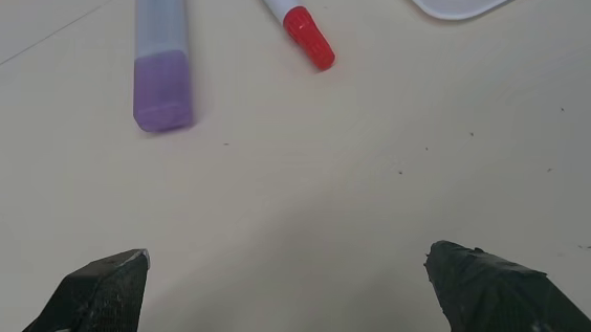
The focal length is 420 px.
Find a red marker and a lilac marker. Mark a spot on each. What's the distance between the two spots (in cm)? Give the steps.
Red marker: at (310, 31), depth ≈ 19.4 cm
Lilac marker: at (163, 103), depth ≈ 18.9 cm
Difference across the image ≈ 7.7 cm
Depth difference = 19.4 - 18.9 = 0.5 cm
Straight-line distance = √(difference across the image² + depth difference²) = √(7.7² + 0.5²) = 7.7 cm
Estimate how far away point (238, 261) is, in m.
0.161
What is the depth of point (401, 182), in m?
0.163
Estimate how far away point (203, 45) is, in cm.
21.9
